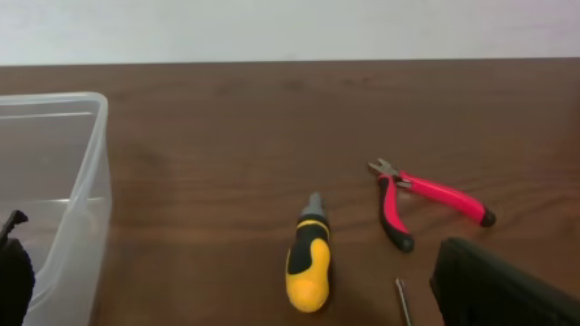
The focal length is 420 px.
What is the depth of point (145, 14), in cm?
57.3
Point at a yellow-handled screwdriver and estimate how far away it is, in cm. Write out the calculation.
Pixel: (308, 255)
Edges: (289, 252), (329, 252)
Size in pixels = 329 - 289 = 40 px
True size: about 2.6 cm
Depth = focal length * true size / size in pixels = 420 * 2.6 / 40 = 27.3 cm
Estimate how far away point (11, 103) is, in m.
0.30
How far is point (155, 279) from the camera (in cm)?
29.4
